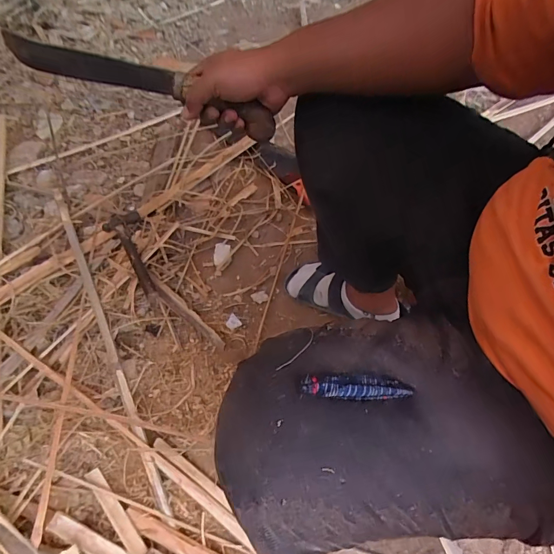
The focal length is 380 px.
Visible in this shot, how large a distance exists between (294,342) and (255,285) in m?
0.514

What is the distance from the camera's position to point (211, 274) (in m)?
0.841

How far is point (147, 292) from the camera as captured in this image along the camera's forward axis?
0.720 m

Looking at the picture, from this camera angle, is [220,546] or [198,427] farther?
[198,427]

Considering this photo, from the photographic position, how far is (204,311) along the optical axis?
80.2 cm

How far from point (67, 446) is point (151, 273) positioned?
0.332 meters

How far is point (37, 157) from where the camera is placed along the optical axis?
3.234 feet

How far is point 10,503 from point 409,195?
0.746 m

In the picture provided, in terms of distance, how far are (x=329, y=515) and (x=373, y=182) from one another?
0.370 metres

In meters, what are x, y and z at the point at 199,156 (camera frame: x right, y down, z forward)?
(-0.196, -0.309, 0.988)

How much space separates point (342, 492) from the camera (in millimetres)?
261

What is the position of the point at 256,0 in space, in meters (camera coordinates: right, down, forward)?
(-0.080, -1.103, 1.524)

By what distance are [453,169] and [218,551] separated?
65.1cm

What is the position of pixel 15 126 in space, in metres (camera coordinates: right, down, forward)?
(-0.688, -0.397, 1.046)

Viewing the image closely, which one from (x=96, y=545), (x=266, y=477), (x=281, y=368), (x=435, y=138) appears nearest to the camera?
(x=266, y=477)

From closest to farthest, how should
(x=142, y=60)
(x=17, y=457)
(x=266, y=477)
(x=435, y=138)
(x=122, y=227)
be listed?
(x=266, y=477) → (x=435, y=138) → (x=17, y=457) → (x=122, y=227) → (x=142, y=60)

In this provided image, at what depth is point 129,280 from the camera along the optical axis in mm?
776

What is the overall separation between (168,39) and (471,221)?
1.307m

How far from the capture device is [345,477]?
0.842 ft

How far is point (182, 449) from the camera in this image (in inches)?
25.41

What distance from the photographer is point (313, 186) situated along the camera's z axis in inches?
18.83

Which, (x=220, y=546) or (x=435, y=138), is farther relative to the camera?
(x=220, y=546)
